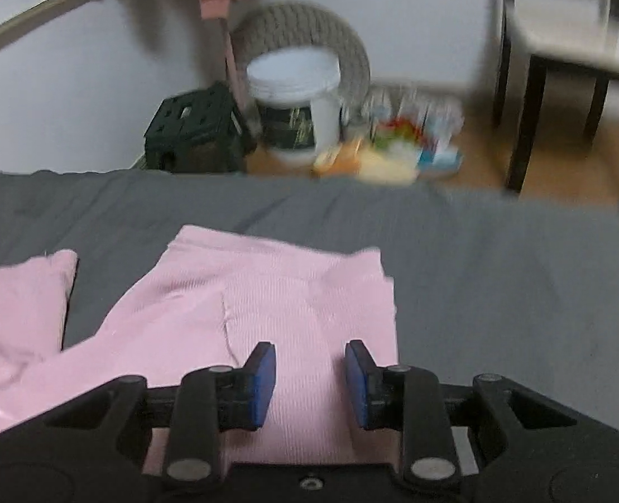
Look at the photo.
<question>Compute the depth of pixel 503,85 in camera coordinates.
a) 2415 mm b) 1086 mm c) 728 mm d) 1619 mm</question>
<answer>b)</answer>
<question>is pixel 17,413 further away than 85 mm from cam
a) Yes b) No</question>
<answer>a)</answer>
<question>Pixel 155,287 and pixel 178,92: which one is nearer to the camera?
a) pixel 155,287 b) pixel 178,92</question>
<answer>a)</answer>
<question>What's the depth to pixel 43,384?
a) 163 mm b) 316 mm c) 84 mm</question>
<answer>a)</answer>
<question>Depth estimate for pixel 455,13, please.
a) 577 mm b) 1095 mm</question>
<answer>b)</answer>
<question>400 mm — is pixel 299,297 closer than that to the camera?
a) Yes b) No</question>
<answer>a)</answer>
